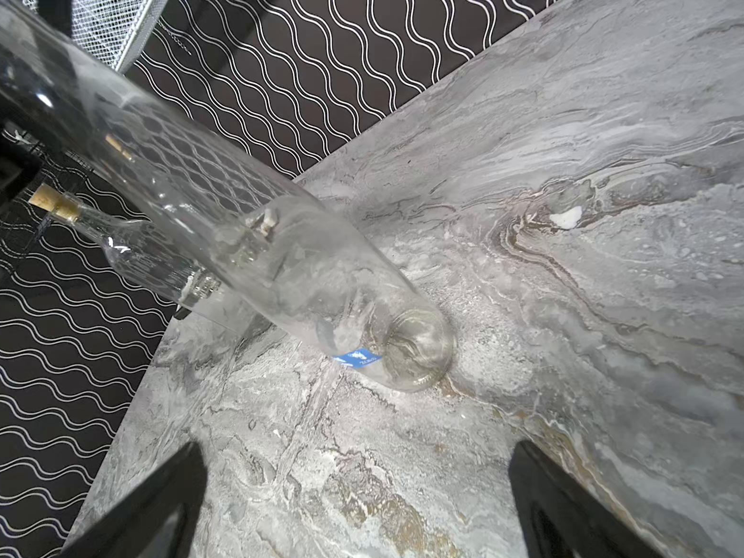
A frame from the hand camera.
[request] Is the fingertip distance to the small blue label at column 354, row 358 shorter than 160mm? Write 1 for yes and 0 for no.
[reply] 1
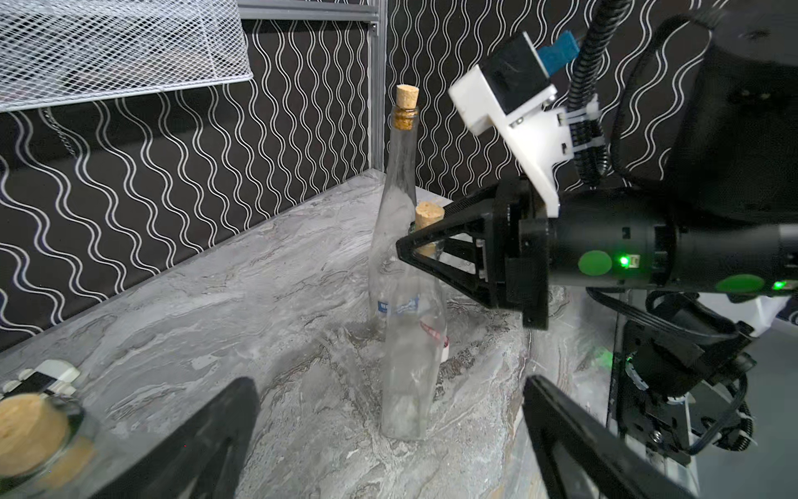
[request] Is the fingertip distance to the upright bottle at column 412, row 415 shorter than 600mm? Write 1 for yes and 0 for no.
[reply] 1
